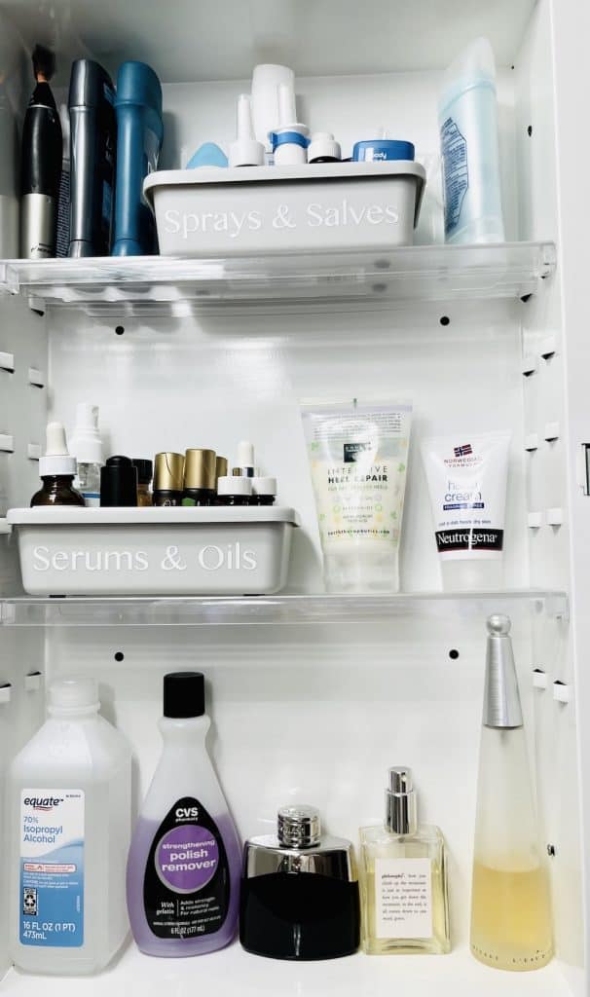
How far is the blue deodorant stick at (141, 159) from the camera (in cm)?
70.6
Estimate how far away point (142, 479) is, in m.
0.704
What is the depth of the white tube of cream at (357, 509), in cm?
68.8
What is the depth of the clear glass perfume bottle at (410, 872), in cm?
65.8
